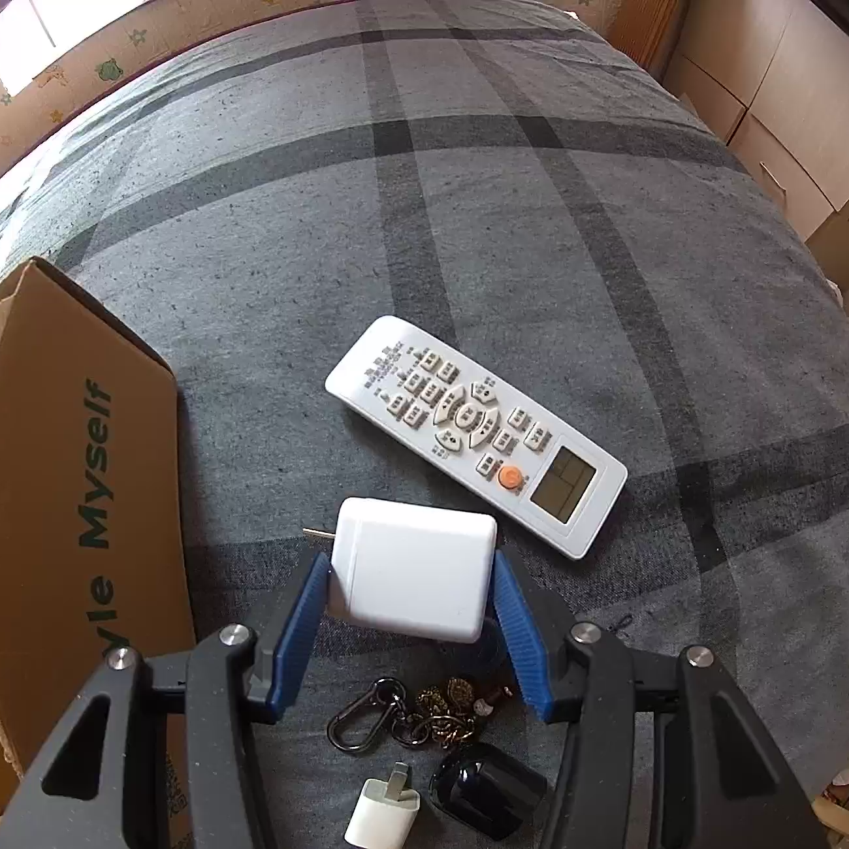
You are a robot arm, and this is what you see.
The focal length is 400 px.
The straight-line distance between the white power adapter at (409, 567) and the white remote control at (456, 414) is 73 mm.
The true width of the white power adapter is 46 mm.
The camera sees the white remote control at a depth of 163 mm.
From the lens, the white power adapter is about 112 mm away.
